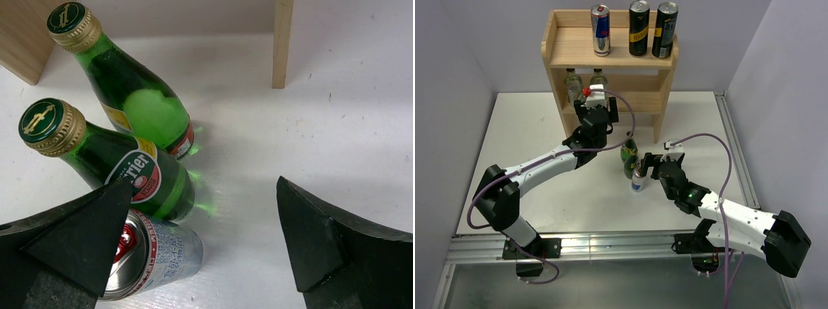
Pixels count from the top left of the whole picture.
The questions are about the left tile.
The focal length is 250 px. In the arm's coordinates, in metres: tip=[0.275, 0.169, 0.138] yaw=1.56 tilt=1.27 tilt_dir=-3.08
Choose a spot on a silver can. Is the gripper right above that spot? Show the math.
Silver can: at (158, 254)
Where the gripper would land: (236, 216)
Offset right in the image ~ -0.030 m
Offset up in the image ~ -0.038 m
Image right, in the arm's axes = (cos(yaw), sin(yaw)) = (cos(1.56), sin(1.56)) = (0.011, 1.000)
Image up, in the arm's axes = (-sin(yaw), cos(yaw)) = (-1.000, 0.011)
Move = offset right * image right + offset up * image up = -0.030 * (0.011, 1.000) + (-0.038) * (-1.000, 0.011) = (0.038, -0.030) m
Target = tip + move = (0.275, 0.169) + (0.038, -0.030) = (0.313, 0.139) m
Length of the move = sqrt(0.038**2 + (-0.030)**2) = 0.048 m
Lined up (within 0.02 m)? 0.048 >= 0.02, so no
